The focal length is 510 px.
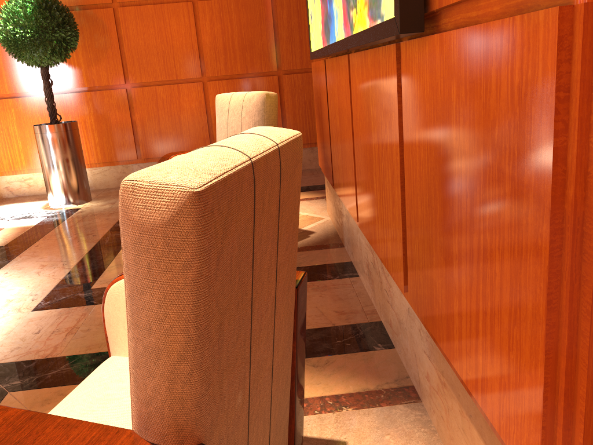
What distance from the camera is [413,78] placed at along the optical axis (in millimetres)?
1295

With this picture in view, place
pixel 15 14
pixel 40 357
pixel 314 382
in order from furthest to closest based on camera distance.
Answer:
pixel 15 14, pixel 40 357, pixel 314 382

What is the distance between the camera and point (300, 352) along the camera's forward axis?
4.30 ft

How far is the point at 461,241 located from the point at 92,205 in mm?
4419

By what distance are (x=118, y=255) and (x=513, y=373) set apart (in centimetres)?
293

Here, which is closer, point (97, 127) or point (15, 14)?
point (15, 14)

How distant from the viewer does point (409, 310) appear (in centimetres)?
172

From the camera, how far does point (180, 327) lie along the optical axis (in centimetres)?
67

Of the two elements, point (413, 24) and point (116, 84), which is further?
point (116, 84)

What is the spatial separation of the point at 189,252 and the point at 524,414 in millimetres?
630

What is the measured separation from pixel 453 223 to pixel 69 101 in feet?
17.0

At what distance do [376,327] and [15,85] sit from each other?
15.8ft

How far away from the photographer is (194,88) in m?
5.43

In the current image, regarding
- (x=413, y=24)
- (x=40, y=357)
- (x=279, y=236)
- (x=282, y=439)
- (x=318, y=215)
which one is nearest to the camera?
(x=279, y=236)

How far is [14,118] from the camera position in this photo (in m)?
5.37

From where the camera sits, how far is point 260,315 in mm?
935

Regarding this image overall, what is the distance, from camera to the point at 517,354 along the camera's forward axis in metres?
0.86

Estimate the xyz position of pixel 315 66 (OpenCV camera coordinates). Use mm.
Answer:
(127, -916, 3469)

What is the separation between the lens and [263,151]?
2.85ft

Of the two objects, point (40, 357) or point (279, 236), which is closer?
point (279, 236)

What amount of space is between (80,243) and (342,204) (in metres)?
1.97

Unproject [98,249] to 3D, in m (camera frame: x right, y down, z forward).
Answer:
(-1.36, 0.33, 3.53)

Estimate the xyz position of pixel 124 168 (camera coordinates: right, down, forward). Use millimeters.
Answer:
(-1886, -368, 5618)
